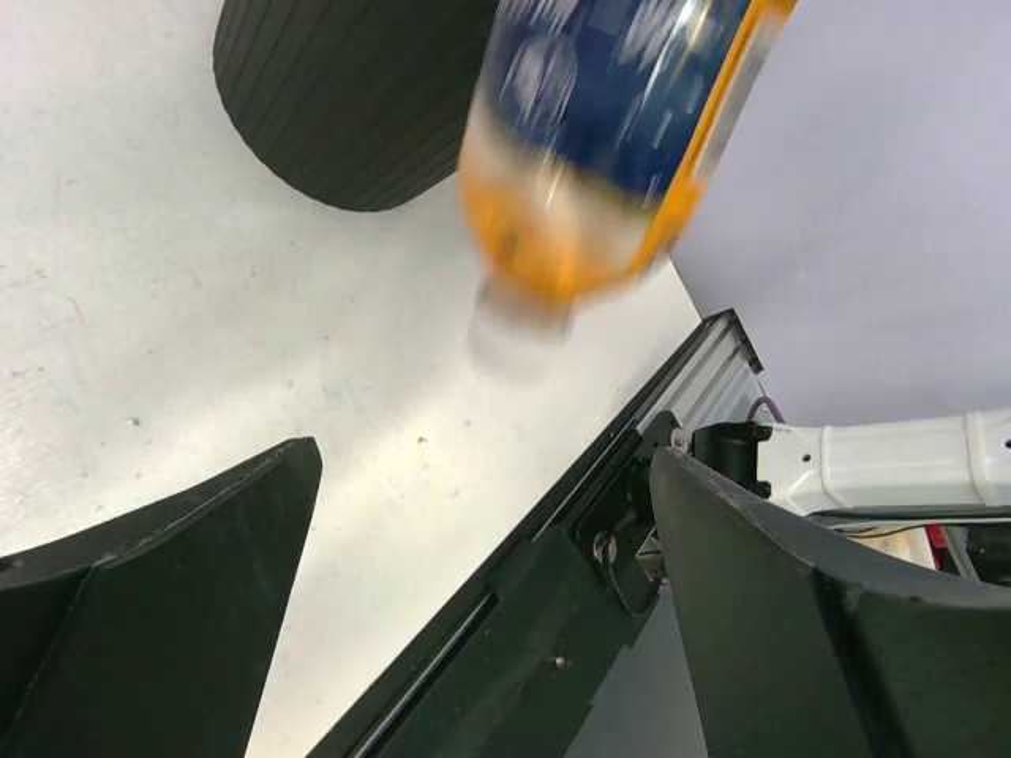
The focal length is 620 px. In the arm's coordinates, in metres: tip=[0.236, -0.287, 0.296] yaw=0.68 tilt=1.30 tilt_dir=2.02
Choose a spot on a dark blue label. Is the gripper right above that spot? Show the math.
Dark blue label: pixel (602, 82)
Spot straight below the gripper: (192, 533)
Error right in the image ≈ -0.006 m, ignoring height (the point only appears right of the landing spot because of the viewpoint)
Error up in the image ≈ 0.073 m
Image right, in the arm's axes = (cos(yaw), sin(yaw)) = (cos(0.68), sin(0.68)) = (0.778, 0.629)
Image up, in the arm's axes = (-sin(yaw), cos(yaw)) = (-0.629, 0.778)
Move = error right * image right + error up * image up = -0.006 * (0.778, 0.629) + 0.073 * (-0.629, 0.778) = (-0.051, 0.053) m
Goal = tip + move = (0.236, -0.287) + (-0.051, 0.053) = (0.185, -0.234) m
Distance to move = sqrt((-0.051)^2 + 0.053^2) = 0.074 m
Lined up (within 0.02 m)? 0.074 >= 0.02, so no
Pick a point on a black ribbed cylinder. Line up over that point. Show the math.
Black ribbed cylinder: pixel (345, 93)
Spot straight below the gripper: (192, 533)
Error right in the image ≈ 0.011 m
Error up in the image ≈ 0.229 m
Image right, in the arm's axes = (cos(yaw), sin(yaw)) = (cos(0.68), sin(0.68)) = (0.778, 0.629)
Image up, in the arm's axes = (-sin(yaw), cos(yaw)) = (-0.629, 0.778)
Move = error right * image right + error up * image up = 0.011 * (0.778, 0.629) + 0.229 * (-0.629, 0.778) = (-0.135, 0.185) m
Goal = tip + move = (0.236, -0.287) + (-0.135, 0.185) = (0.101, -0.102) m
Distance to move = sqrt((-0.135)^2 + 0.185^2) = 0.229 m
Lined up before the move (within 0.02 m)? 0.229 >= 0.02, so no
